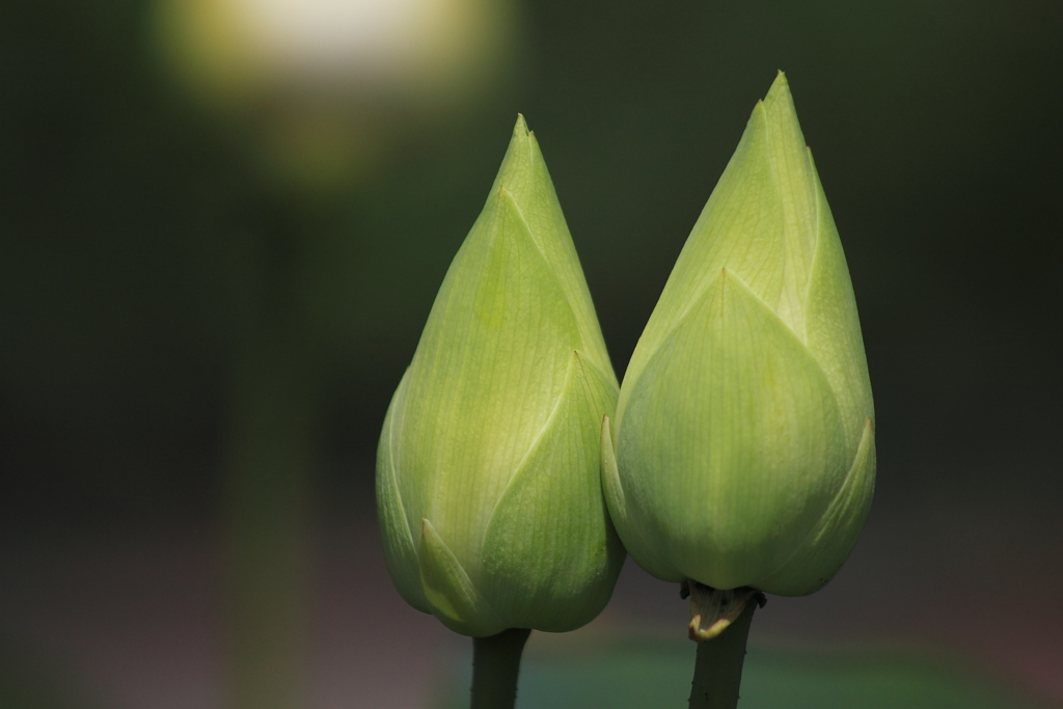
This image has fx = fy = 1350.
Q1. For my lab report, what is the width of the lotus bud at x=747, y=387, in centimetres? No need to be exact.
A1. ~5cm

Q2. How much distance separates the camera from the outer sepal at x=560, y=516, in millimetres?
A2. ~273mm

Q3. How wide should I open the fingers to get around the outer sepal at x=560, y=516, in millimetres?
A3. ~25mm

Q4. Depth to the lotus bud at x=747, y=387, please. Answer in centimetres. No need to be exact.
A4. ~25cm

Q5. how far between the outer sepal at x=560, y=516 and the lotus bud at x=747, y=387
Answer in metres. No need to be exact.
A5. ~0.05m

